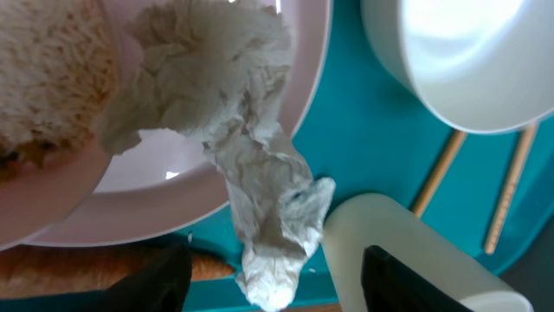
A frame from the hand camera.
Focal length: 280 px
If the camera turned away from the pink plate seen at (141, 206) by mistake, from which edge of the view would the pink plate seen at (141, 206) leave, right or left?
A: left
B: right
A
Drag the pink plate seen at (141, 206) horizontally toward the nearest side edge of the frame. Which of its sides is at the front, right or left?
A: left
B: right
A
